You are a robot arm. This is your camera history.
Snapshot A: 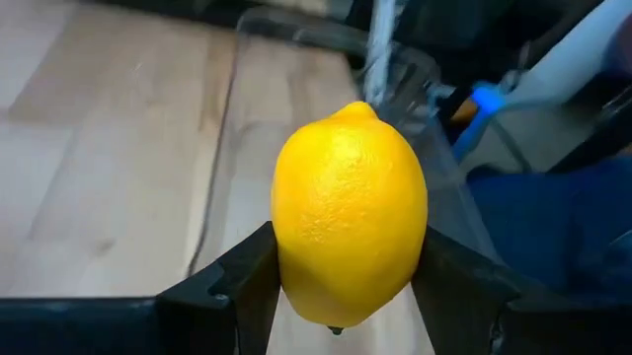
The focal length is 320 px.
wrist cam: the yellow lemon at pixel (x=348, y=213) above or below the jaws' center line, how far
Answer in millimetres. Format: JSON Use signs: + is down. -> {"down_mm": -19}
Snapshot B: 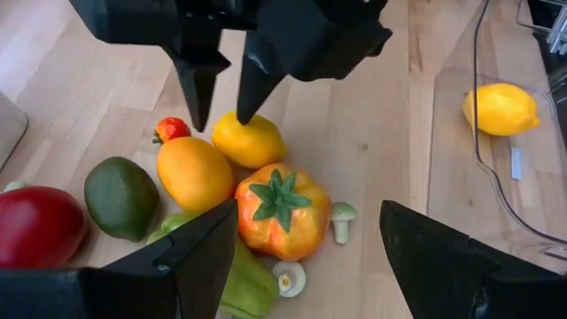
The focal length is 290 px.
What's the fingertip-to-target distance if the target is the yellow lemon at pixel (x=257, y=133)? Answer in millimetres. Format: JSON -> {"estimate_mm": 158}
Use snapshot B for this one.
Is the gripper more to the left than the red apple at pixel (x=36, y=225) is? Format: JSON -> {"estimate": false}
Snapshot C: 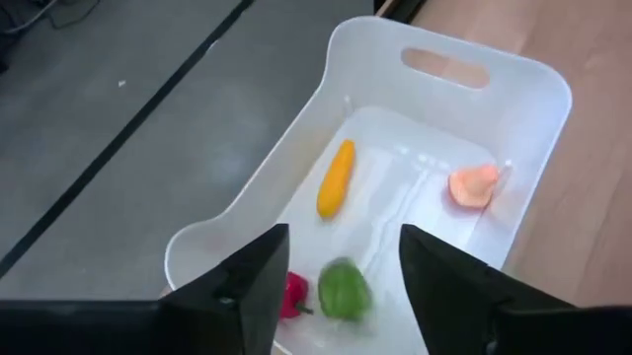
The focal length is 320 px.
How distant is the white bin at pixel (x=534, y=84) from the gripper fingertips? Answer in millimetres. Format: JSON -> {"estimate_mm": 143}
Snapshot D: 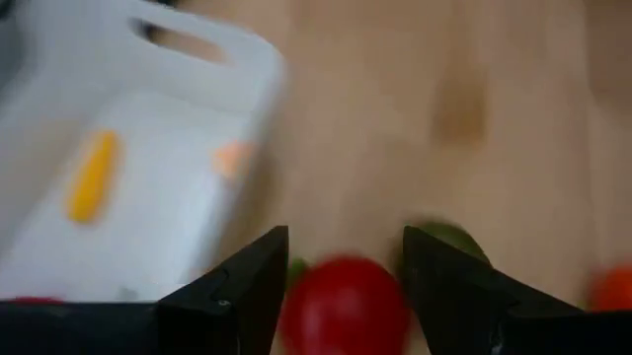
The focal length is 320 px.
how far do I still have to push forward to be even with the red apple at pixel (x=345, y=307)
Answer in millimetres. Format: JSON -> {"estimate_mm": 23}
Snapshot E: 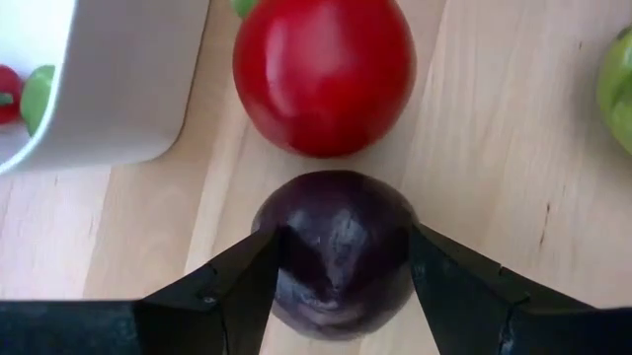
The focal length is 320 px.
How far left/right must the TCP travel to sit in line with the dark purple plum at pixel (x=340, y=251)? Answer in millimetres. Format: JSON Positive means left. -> {"left_mm": 3}
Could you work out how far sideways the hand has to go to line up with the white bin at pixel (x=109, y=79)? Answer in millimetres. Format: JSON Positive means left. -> {"left_mm": 72}
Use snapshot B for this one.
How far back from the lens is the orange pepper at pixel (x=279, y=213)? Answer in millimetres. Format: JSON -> {"estimate_mm": 213}
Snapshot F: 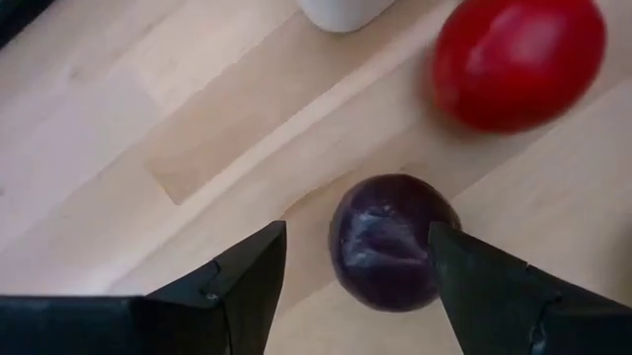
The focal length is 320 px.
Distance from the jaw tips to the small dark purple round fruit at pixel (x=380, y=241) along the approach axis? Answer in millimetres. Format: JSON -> {"estimate_mm": 25}
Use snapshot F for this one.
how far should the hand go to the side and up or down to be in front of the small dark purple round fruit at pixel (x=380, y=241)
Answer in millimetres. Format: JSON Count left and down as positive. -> {"left_mm": -17, "down_mm": 17}
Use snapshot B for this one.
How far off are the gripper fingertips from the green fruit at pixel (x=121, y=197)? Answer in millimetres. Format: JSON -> {"estimate_mm": 183}
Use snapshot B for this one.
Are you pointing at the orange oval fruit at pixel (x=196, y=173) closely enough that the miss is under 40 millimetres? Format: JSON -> {"estimate": false}
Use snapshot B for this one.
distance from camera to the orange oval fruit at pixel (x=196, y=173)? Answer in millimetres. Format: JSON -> {"estimate_mm": 230}
